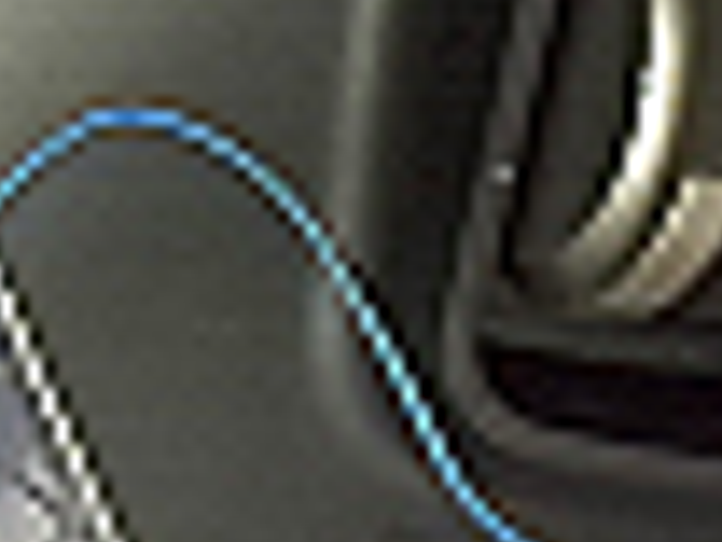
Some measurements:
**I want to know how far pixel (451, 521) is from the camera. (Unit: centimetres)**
approximately 41.4cm

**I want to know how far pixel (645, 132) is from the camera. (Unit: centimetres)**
approximately 31.6cm

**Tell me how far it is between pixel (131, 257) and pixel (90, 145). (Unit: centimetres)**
approximately 3.6cm

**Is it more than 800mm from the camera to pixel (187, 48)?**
no

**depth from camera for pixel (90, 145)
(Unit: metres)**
approximately 0.350m

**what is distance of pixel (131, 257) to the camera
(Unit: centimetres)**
approximately 36.2cm

